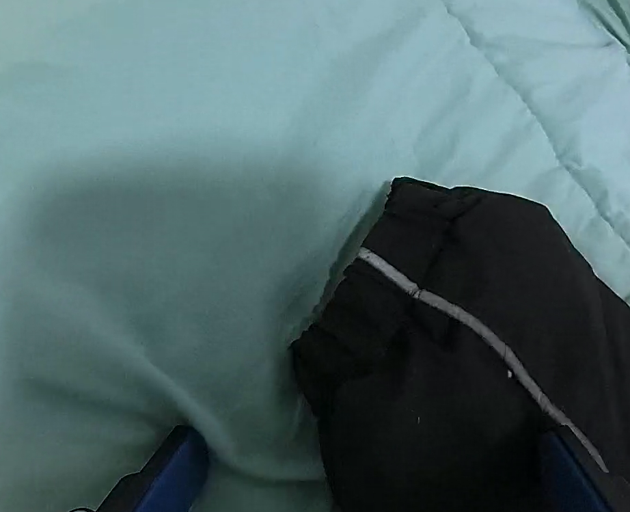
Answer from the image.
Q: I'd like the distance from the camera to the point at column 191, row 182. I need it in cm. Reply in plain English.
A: In this image, the depth of the point at column 191, row 182 is roughly 11 centimeters.
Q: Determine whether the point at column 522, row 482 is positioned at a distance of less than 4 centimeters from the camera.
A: No.
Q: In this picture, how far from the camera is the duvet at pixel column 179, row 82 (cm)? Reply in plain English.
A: The distance between the camera and the duvet at pixel column 179, row 82 comes out to 11 centimeters.
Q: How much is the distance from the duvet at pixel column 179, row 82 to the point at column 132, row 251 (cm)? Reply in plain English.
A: The duvet at pixel column 179, row 82 and the point at column 132, row 251 are 5 centimeters apart.
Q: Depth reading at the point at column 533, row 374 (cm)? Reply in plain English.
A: The distance between the camera and the point at column 533, row 374 comes out to 10 centimeters.
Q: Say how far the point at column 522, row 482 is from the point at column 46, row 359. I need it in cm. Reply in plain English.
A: Between the point at column 522, row 482 and the point at column 46, row 359, the distance is 12 centimeters.
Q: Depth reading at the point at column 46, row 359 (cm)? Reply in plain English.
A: The picture puts the point at column 46, row 359 at a depth of 9 centimeters.
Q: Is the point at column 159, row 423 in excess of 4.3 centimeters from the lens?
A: Yes.
